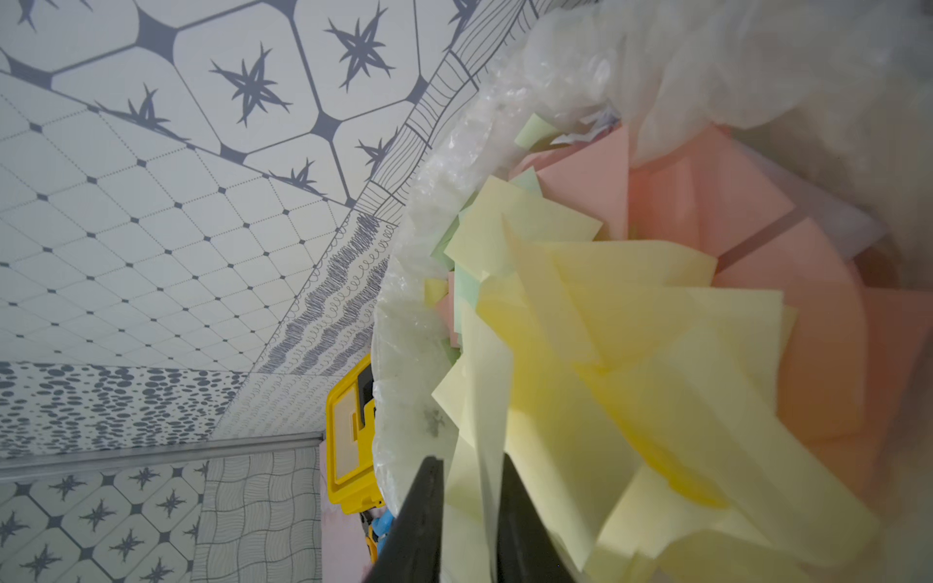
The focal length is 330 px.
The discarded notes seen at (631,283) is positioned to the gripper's right.
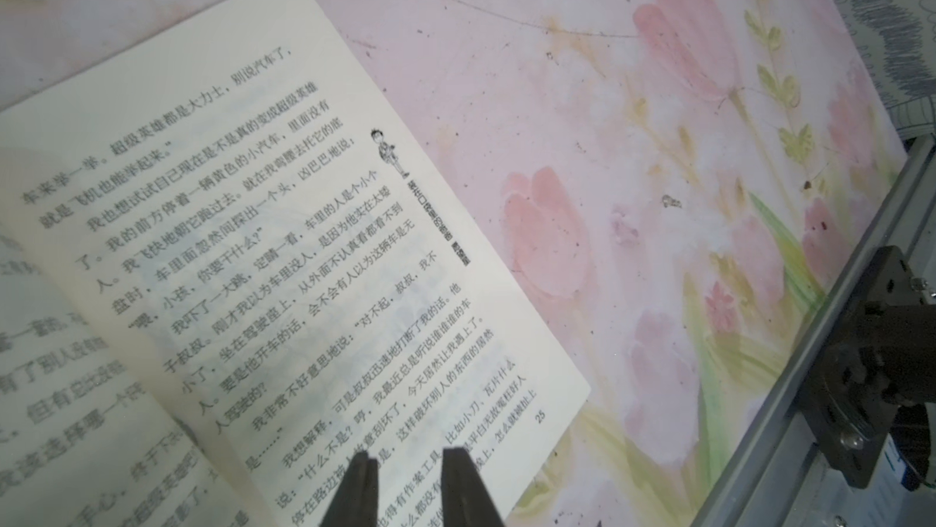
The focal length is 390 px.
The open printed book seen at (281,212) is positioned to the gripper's left.
